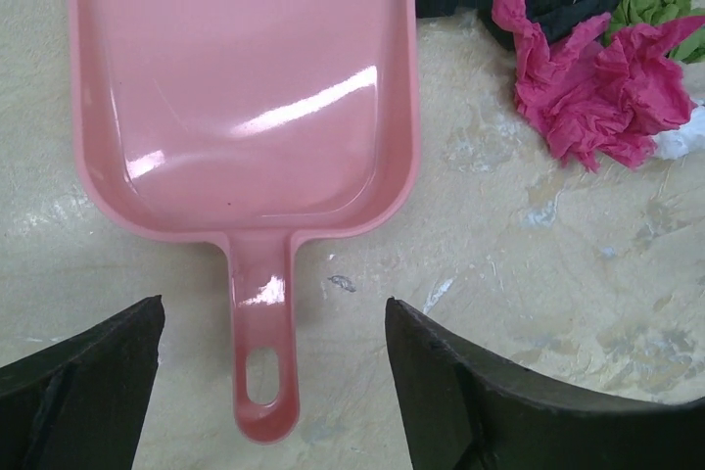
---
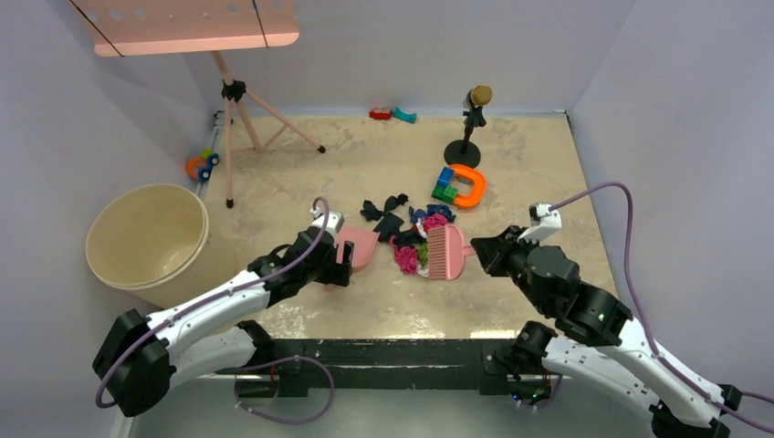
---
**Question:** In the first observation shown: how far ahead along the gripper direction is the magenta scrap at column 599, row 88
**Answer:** 109 mm.

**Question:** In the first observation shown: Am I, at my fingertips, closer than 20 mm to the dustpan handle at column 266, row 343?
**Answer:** No.

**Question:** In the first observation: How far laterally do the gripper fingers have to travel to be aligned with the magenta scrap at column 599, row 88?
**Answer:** 156 mm to the right.

